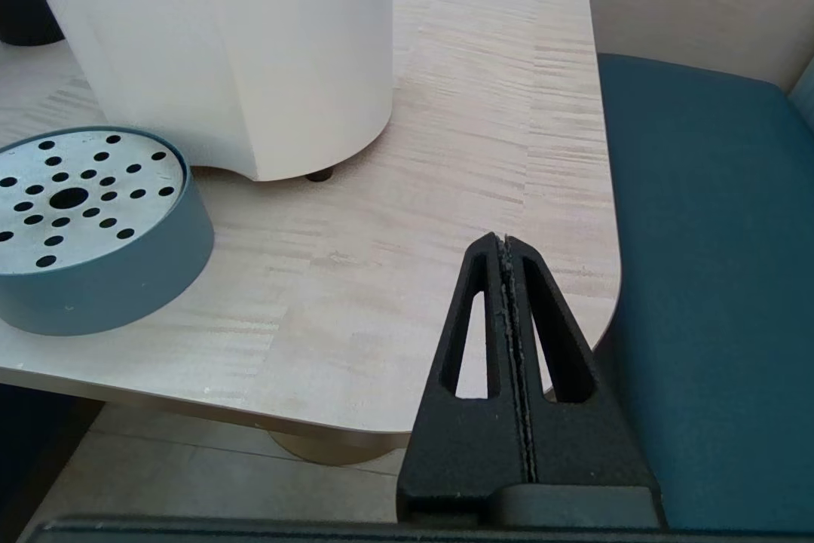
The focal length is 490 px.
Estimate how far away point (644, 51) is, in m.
1.21
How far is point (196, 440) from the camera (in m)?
0.95
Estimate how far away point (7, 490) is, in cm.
79.8
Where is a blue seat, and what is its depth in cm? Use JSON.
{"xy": [741, 302], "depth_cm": 67.0}
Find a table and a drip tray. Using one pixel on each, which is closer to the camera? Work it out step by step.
Table: pixel (439, 210), depth ≈ 33.4 cm
Drip tray: pixel (76, 226), depth ≈ 24.5 cm
Depths: 24.5 < 33.4
Answer: drip tray
